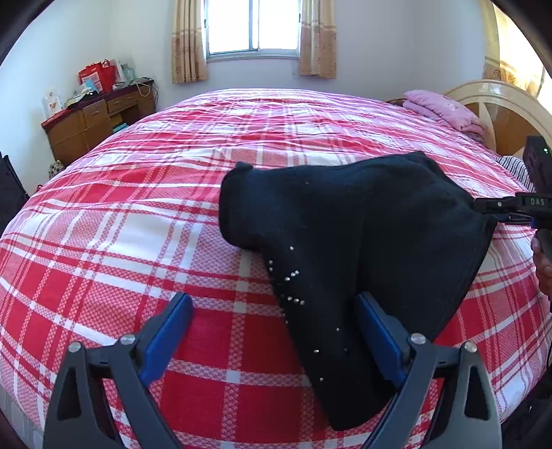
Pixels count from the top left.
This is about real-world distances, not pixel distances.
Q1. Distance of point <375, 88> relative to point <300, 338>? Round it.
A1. 250 centimetres

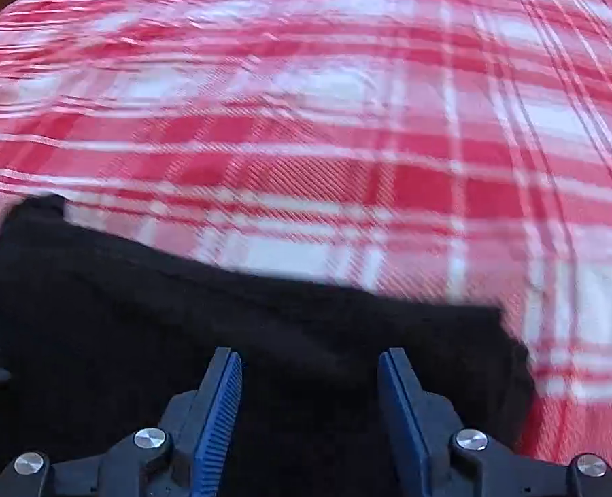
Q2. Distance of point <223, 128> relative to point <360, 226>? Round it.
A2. 13 centimetres

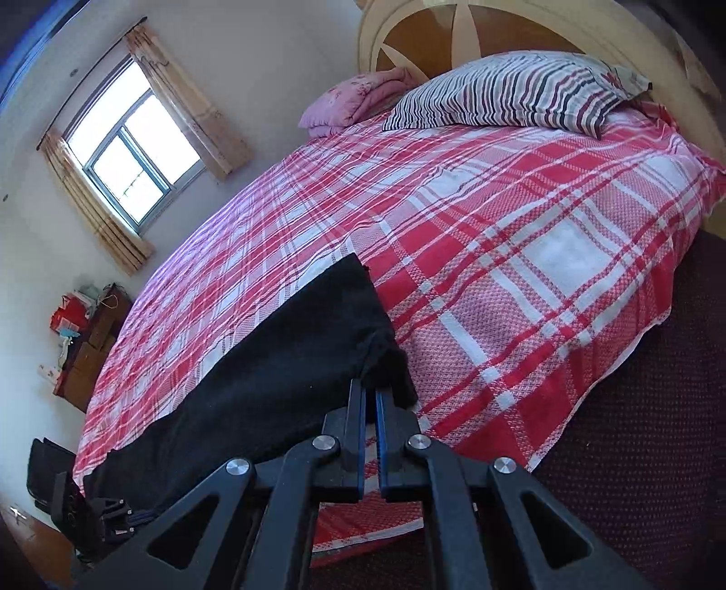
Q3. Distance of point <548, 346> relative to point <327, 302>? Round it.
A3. 13 centimetres

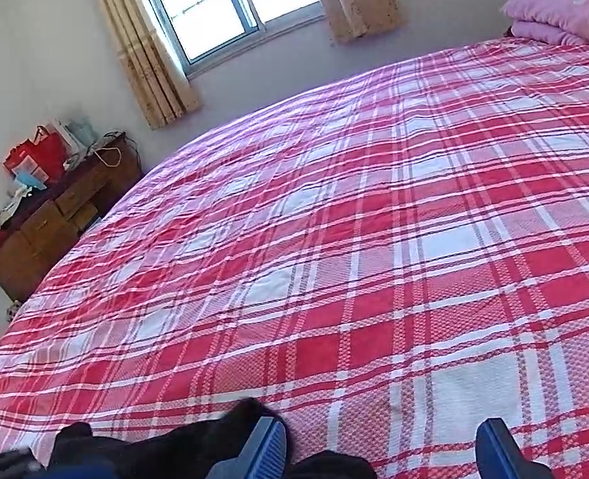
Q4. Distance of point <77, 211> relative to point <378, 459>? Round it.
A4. 248 centimetres

